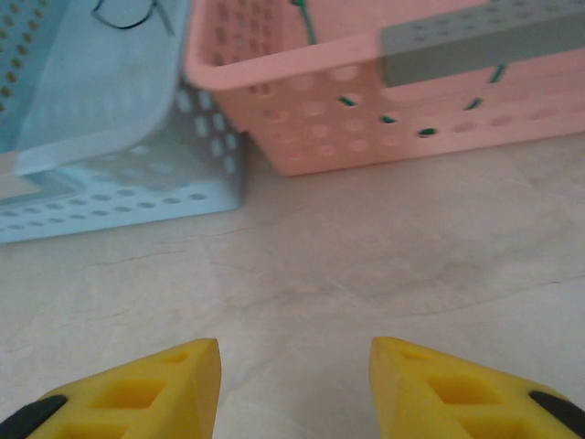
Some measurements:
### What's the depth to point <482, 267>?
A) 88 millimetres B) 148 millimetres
B

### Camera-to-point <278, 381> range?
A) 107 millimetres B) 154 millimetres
B

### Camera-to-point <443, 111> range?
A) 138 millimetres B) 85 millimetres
A

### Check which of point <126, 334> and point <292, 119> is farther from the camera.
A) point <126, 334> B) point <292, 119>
A

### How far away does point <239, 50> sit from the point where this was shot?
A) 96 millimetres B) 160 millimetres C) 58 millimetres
B

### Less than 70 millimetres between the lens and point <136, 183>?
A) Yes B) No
B

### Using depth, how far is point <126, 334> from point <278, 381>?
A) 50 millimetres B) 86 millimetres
B

